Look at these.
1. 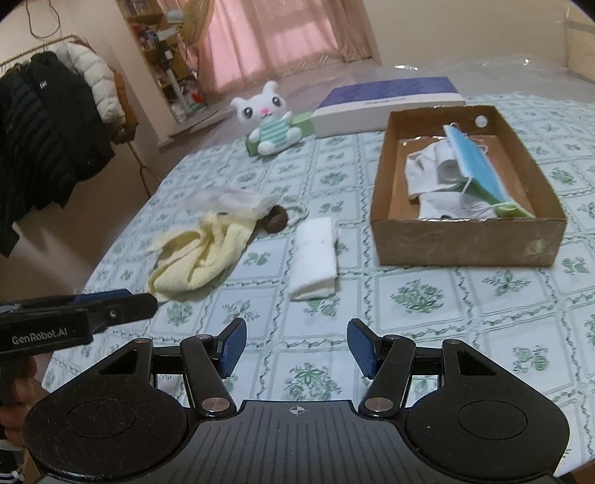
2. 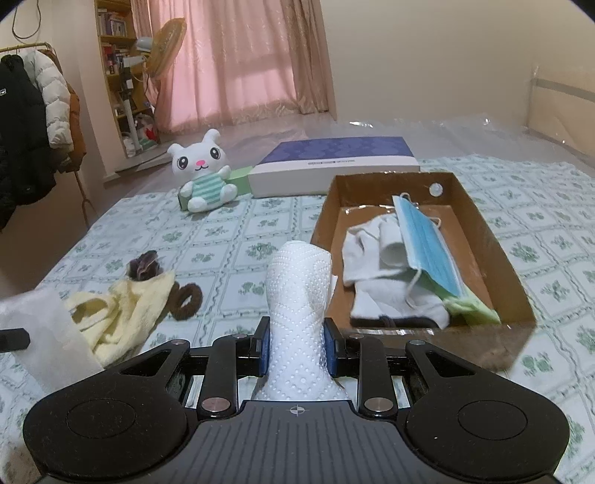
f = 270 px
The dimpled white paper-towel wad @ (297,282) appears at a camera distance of 13.7 cm.
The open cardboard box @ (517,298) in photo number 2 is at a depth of 19.5 cm.
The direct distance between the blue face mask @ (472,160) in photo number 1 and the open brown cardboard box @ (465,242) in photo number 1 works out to 14.3 cm.
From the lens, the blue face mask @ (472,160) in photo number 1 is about 29.7 cm away.
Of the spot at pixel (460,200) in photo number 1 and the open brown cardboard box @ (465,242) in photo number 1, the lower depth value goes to the open brown cardboard box @ (465,242) in photo number 1.
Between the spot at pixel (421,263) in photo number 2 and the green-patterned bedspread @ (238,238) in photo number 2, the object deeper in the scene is the green-patterned bedspread @ (238,238) in photo number 2.
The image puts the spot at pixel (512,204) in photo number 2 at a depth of 41.1 cm.
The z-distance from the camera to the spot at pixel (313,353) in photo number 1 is 25.5 cm.
